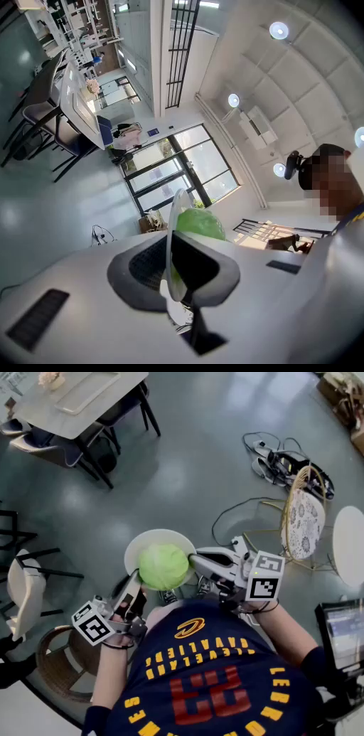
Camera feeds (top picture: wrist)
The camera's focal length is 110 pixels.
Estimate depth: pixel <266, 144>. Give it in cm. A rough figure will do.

About 347cm

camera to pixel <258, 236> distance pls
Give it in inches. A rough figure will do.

About 130in

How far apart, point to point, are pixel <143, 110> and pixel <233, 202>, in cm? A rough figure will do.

About 581cm

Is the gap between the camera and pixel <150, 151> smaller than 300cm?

No

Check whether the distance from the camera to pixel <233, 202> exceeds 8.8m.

No

